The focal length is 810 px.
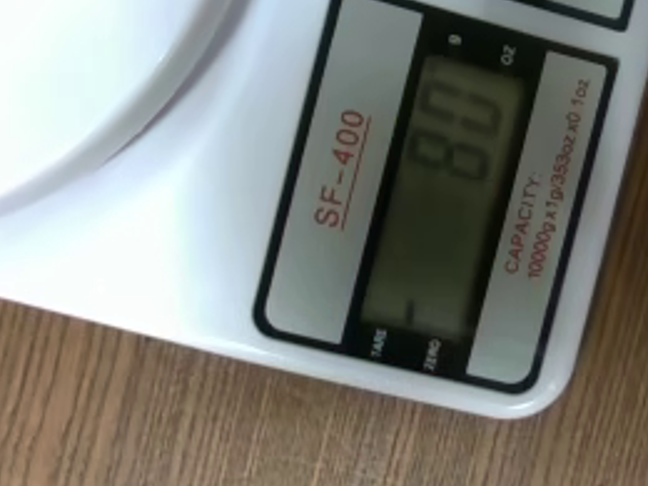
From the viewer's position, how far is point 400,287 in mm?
154

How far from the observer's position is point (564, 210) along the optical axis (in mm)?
150

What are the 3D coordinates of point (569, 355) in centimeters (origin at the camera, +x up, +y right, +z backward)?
(-2.2, 4.7, -15.1)

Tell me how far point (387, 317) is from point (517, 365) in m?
0.027

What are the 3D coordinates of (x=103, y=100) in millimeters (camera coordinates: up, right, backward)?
(24, -36, -150)

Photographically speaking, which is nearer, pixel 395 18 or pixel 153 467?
pixel 395 18

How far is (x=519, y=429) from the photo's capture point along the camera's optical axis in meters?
0.168

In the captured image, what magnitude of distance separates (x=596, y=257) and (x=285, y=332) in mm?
61

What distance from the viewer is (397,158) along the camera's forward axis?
0.153 m

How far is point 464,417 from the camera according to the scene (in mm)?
171

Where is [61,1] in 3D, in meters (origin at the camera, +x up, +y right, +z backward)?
(0.041, -0.043, -0.150)

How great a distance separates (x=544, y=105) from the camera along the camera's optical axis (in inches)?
5.92

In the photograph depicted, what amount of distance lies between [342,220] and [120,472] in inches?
3.06

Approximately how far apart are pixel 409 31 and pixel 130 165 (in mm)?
57

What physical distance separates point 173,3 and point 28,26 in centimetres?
2.4

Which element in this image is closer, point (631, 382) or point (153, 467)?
point (631, 382)

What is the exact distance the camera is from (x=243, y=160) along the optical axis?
157 mm

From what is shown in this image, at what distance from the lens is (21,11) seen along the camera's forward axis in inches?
5.94

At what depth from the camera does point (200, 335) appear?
159 mm

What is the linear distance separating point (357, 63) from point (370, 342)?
52 mm
